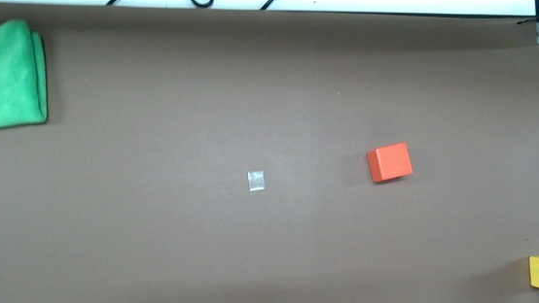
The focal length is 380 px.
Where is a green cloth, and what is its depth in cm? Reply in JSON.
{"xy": [11, 78], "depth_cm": 56.6}
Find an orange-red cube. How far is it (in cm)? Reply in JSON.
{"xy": [389, 162], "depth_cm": 57.3}
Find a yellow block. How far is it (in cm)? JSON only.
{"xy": [538, 262], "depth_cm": 61.6}
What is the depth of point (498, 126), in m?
0.640
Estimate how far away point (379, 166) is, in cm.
57.3
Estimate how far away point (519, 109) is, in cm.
64.5
